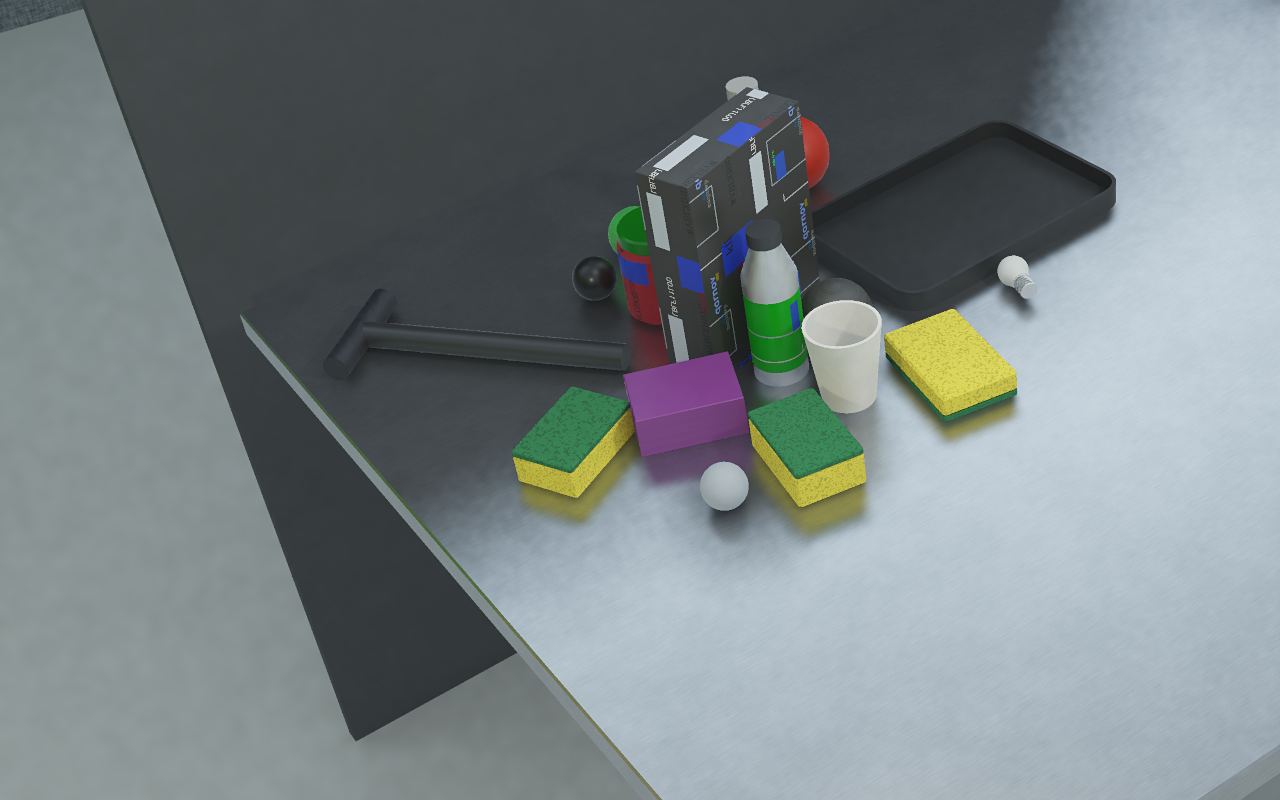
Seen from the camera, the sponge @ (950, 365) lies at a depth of 1.63 m.
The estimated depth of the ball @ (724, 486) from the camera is 1.54 m.
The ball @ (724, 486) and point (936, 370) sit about 0.22 m from each other.
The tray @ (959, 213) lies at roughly 1.85 m from the camera.
